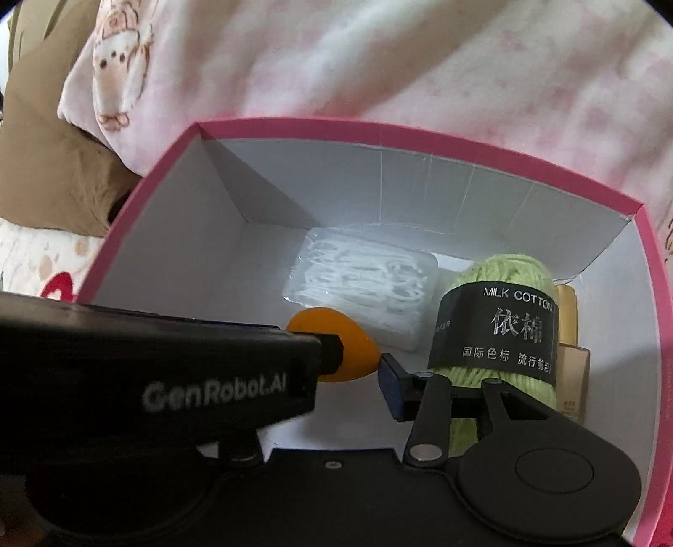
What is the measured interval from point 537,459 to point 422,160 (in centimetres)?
14.7

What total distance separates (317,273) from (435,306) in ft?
0.258

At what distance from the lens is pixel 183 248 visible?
0.189m

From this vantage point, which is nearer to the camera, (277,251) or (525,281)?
(525,281)

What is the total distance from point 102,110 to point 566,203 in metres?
0.344

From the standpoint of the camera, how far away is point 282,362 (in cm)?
6.9

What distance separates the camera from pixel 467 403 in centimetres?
8.6

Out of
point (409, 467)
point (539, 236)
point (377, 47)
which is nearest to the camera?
point (409, 467)

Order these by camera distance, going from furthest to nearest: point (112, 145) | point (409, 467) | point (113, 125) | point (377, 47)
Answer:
1. point (112, 145)
2. point (113, 125)
3. point (377, 47)
4. point (409, 467)

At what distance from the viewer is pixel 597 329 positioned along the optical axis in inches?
5.80

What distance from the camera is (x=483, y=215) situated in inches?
6.69

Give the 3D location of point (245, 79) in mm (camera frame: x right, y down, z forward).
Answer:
(-55, -137, 163)

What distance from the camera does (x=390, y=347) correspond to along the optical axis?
7.36 inches

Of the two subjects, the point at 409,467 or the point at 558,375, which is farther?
the point at 558,375

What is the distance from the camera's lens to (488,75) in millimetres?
126

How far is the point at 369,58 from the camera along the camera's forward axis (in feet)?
0.448

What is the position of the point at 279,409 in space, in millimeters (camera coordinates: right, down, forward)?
(-12, 27, 68)

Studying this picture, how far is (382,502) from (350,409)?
0.147m

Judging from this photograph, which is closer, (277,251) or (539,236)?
(539,236)

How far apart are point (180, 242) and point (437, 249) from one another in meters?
0.178

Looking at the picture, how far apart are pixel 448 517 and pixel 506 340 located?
0.334ft

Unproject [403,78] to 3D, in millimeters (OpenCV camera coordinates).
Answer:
(41, -122, 144)

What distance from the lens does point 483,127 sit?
0.149 meters
